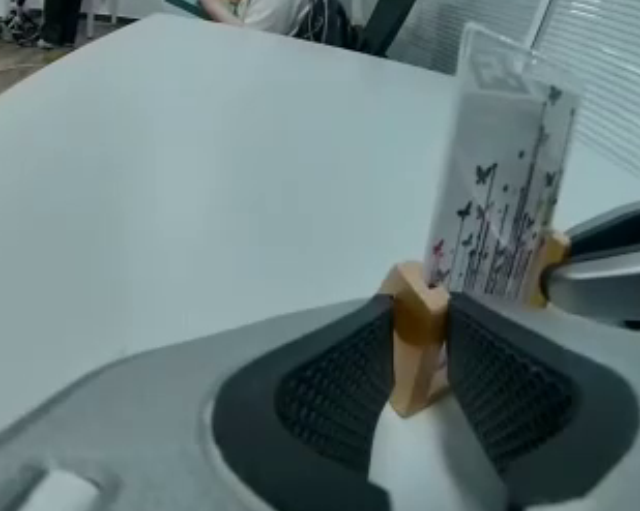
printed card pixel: (498, 181)
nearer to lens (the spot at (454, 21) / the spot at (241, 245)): The spot at (241, 245)
